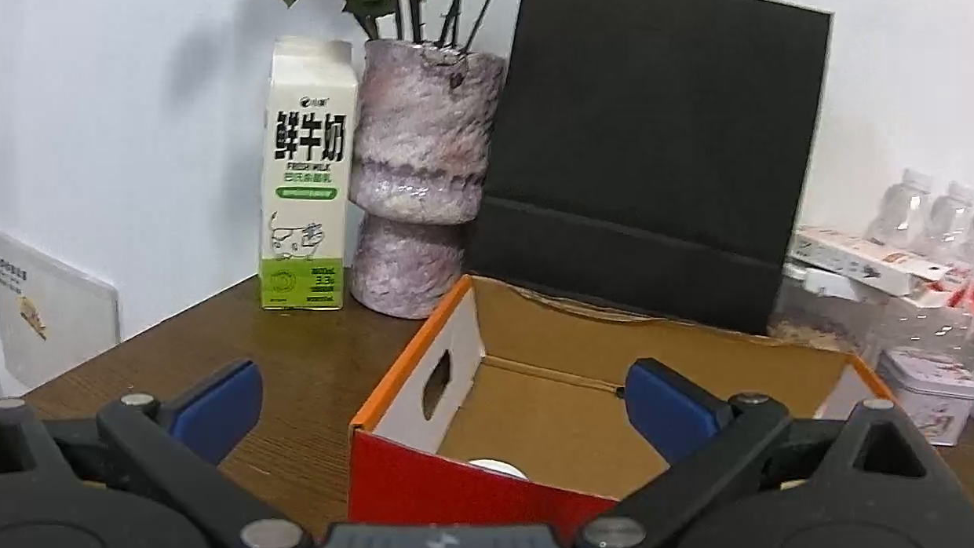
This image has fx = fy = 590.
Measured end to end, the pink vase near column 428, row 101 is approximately 23.2 cm.
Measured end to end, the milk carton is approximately 23.2 cm.
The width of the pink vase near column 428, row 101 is 11.0 cm.
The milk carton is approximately 7.1 cm in width.
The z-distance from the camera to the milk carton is 46.2 cm.
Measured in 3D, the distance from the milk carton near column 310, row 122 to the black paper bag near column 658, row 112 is 27.4 cm.
